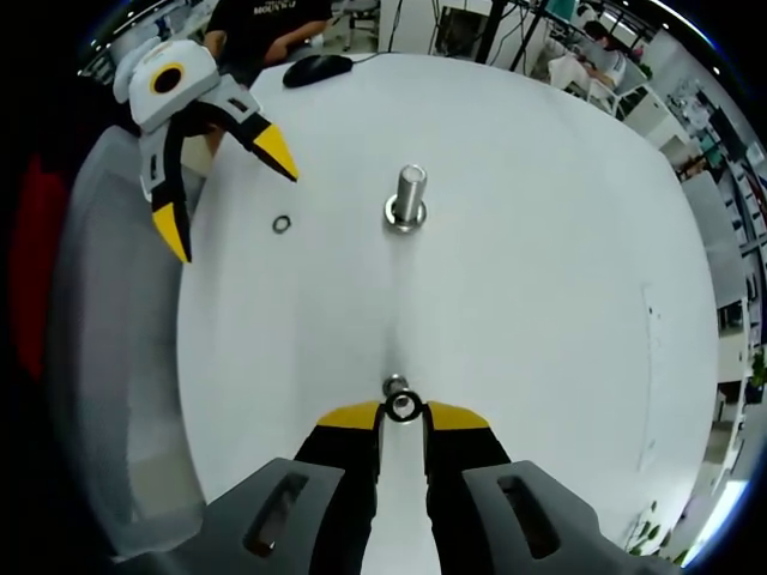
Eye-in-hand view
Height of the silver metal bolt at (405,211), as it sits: 6.8 cm.
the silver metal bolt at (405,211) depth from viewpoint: 19.0 cm.
